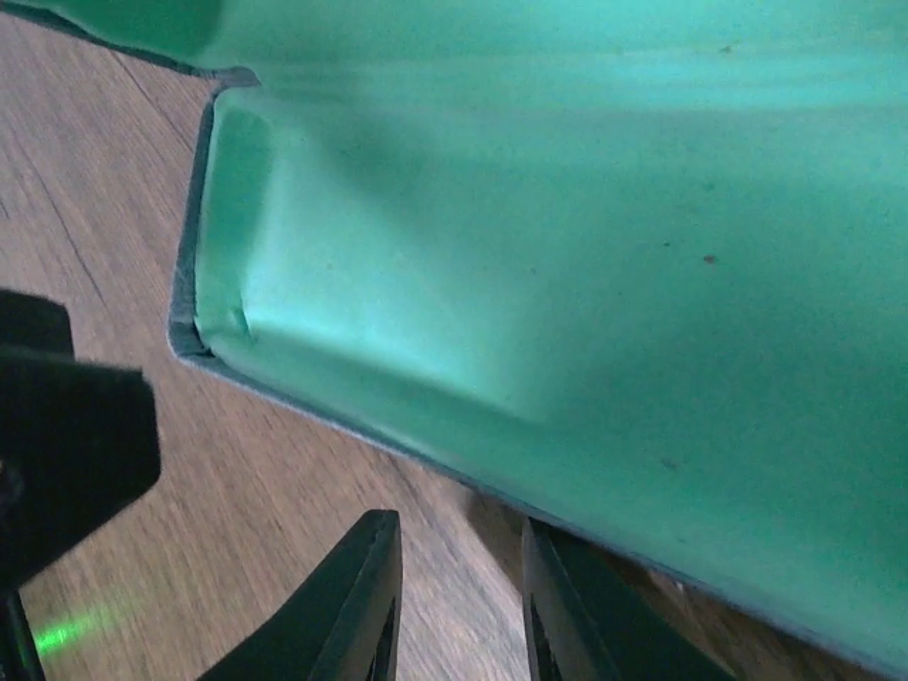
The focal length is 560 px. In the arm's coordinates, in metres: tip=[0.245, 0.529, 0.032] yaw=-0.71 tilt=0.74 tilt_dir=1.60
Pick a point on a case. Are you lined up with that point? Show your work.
Case: at (572, 251)
Where the gripper would land if it went straight down: (494, 525)
Gap right in the image: about 0.019 m
Gap up in the image: about 0.050 m
Image right, in the arm's axes = (cos(yaw), sin(yaw)) = (cos(-0.71), sin(-0.71)) = (0.758, -0.652)
Image up, in the arm's axes = (-sin(yaw), cos(yaw)) = (0.652, 0.758)
Move = gap right * image right + gap up * image up = 0.019 * (0.758, -0.652) + 0.050 * (0.652, 0.758) = (0.047, 0.026) m
New position = tip + move = (0.245, 0.529) + (0.047, 0.026) = (0.292, 0.555) m
Length of the move = sqrt(0.047^2 + 0.026^2) = 0.054 m
Lined up (within 0.02 m)? 0.054 >= 0.02, so no
